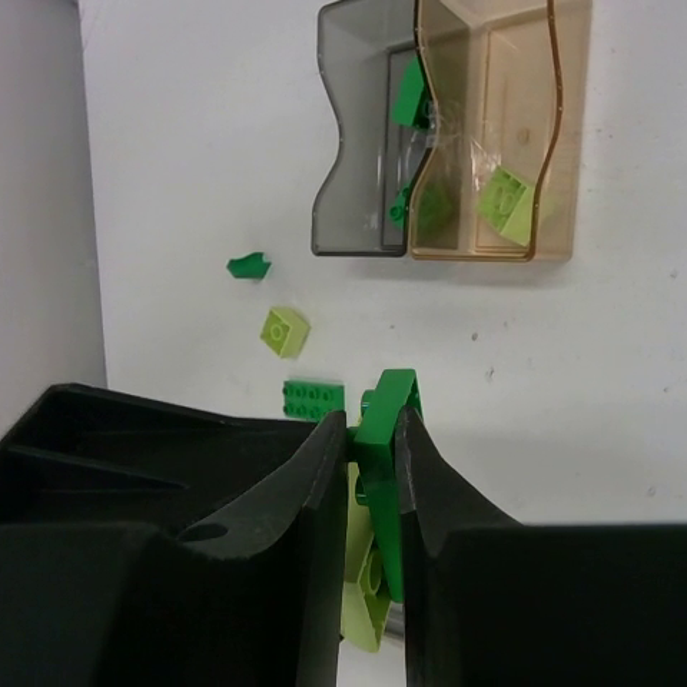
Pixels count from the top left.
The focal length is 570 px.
Along the viewing direction, how far away is the long dark green plastic brick located at column 311, row 401 in meters?
~0.472 metres.
Range to the small lime square brick located at column 285, row 329 in meters?
~0.471 metres.
is the small lime square brick located at column 285, row 329 over 0.02 metres wide
Yes.
